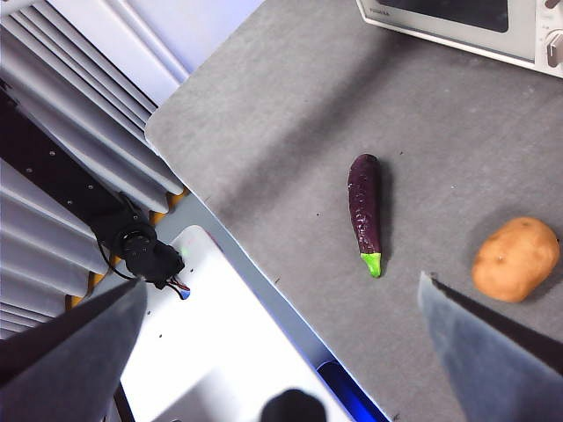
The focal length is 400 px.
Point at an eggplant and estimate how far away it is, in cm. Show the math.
Position in the image: (365, 207)
Edge pixels: (350, 215), (380, 215)
Apparent size = 380 - 350 = 30 px
Real size ≈ 3.7 cm
Distance = focal length × real size / apparent size = 400 × 3.7 / 30 = 49.3 cm
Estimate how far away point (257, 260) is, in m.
0.57
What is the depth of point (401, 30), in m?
0.62
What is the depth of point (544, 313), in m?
0.39
